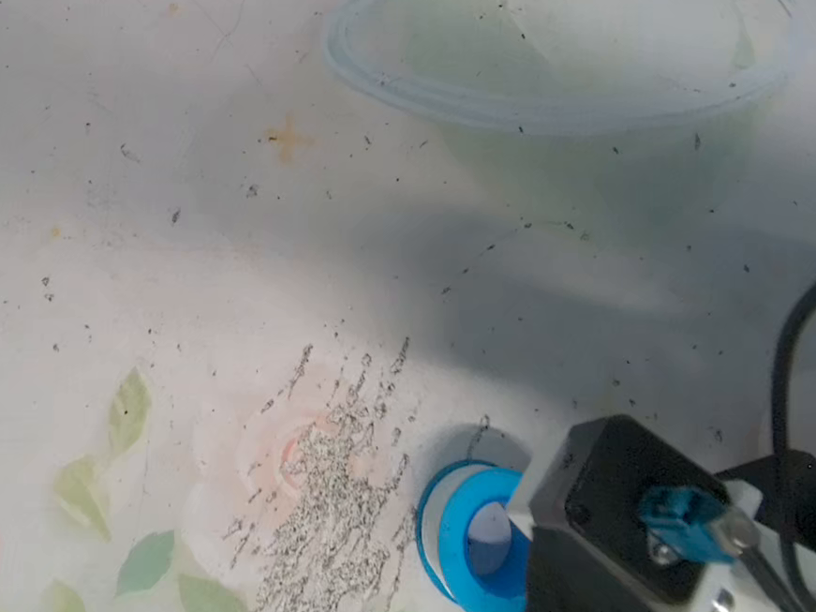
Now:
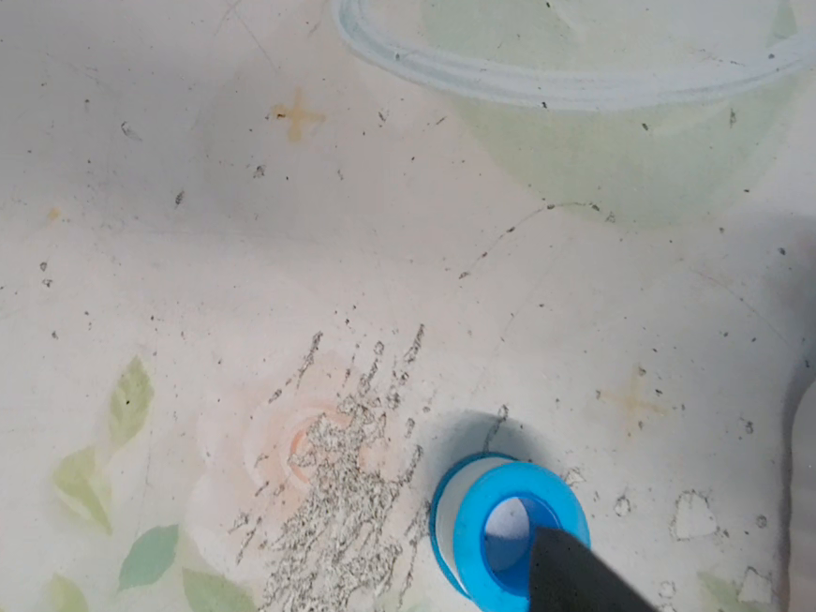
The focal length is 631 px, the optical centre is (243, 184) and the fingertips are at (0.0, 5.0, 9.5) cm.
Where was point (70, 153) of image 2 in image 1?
[72, 173]
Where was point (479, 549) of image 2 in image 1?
[463, 554]
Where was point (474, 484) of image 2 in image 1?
[456, 490]
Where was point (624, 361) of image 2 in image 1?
[599, 372]
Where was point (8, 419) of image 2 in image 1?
[11, 428]
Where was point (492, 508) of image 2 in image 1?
[474, 513]
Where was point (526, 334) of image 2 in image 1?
[506, 346]
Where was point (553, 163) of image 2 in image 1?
[529, 184]
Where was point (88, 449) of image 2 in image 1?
[87, 458]
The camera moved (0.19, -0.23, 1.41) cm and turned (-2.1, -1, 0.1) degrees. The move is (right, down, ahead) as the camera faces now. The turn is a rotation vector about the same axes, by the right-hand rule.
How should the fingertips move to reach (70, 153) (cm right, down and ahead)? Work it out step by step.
Match in image 1: (72, 173)
Lens distortion: small, but non-square pixels can throw off triangulation
Depth ≈ 26.9 cm
Right of the camera = (x − centre x) × depth ÷ focal length = (70 − 243) × 26.9 ÷ 631 = -7.4 cm
Down from the camera = (y − centre y) × depth ÷ focal length = (153 − 184) × 26.9 ÷ 631 = -1.3 cm
Offset = (right, down, depth) − fingertips = (-7.4, -1.3, 26.9) − (0.0, 5.0, 9.5) = (-7.4, -6.3, 17.4) cm
Between the fingers? no
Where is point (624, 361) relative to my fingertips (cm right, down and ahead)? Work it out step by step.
Match in image 1: (599, 372)
Lens distortion: small
With the camera's turn undone = (599, 372) rotated by (2.1, 1, -0.1) degrees = (610, 348)
Shift in x = 610 − 624 = -14 px
Pixels from centre = 610 − 243 = 367 px
Depth = (focal length × move right − pixels from centre × move ahead) ÷ shift = (631 × 0.19 − 367 × 1.41) ÷ (-14) = (119.89 − 517.47) ÷ (-14) = -397.58 ÷ (-14) = 28.4 cm
Right of the camera ≈ 17.2 cm
Down from the camera ≈ 7.4 cm
Offset = (right, down, depth) − fingertips = (17.2, 7.4, 28.4) − (0.0, 5.0, 9.5) = (17.2, 2.4, 18.9) cm
Between the fingers? no
